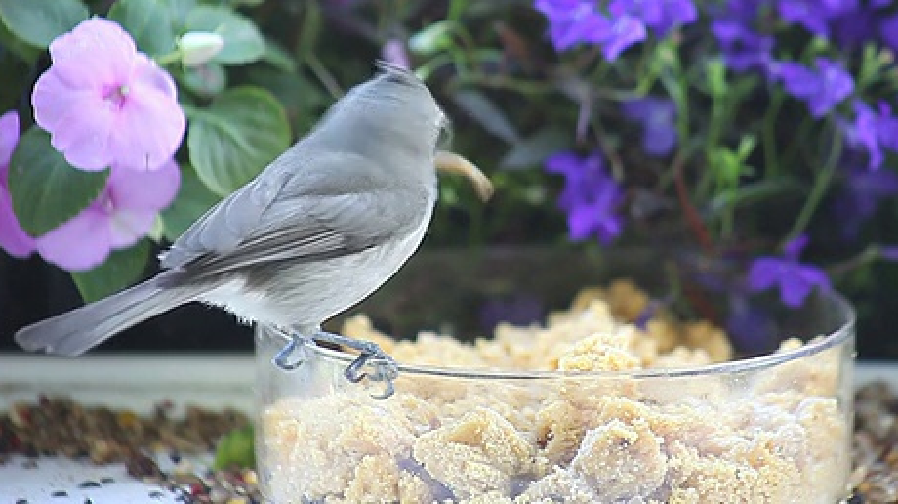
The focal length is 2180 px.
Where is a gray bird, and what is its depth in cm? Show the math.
Location: (301, 231)
Edges: (24, 348), (446, 126)
Apparent size = √((446 − 24)² + (348 − 126)²) = 477 px
Actual size ≈ 13.3 cm
Depth = focal length × actual size ÷ apparent size = 2180 × 13.3 ÷ 477 = 60.8 cm
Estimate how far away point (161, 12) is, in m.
0.66
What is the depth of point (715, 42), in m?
0.77
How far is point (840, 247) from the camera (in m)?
0.83
